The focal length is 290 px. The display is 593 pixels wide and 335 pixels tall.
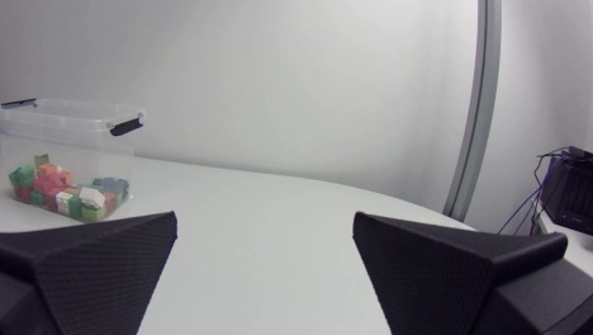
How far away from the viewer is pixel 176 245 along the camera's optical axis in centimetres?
39.5

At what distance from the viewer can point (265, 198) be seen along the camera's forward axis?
25.01 inches

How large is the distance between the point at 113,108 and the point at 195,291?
0.387m

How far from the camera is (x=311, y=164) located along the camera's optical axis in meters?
0.840

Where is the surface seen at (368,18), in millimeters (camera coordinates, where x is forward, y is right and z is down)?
(734, 215, -422)

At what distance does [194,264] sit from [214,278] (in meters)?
0.040

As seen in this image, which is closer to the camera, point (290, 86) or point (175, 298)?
point (175, 298)

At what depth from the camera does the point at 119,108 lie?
1.554 feet

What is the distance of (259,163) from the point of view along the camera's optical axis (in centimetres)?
81.8

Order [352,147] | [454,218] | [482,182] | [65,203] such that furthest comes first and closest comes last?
[482,182]
[352,147]
[454,218]
[65,203]

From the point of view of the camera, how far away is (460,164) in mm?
674

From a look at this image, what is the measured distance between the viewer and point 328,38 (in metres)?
0.739

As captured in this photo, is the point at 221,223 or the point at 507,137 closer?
the point at 221,223

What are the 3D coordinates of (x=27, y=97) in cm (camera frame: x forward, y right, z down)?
(63.8, -91.1, -22.2)

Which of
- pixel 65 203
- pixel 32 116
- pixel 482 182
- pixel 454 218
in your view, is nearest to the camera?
pixel 32 116

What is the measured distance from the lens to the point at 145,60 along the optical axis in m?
0.684

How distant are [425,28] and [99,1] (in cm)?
100.5

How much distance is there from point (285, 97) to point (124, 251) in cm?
74.1

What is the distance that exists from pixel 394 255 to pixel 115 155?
466 millimetres

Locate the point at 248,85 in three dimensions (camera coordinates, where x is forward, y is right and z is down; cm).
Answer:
(74.9, -12.7, -22.0)

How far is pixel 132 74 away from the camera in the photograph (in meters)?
0.689

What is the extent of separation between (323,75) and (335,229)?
0.434 metres

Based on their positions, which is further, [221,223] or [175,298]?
[221,223]
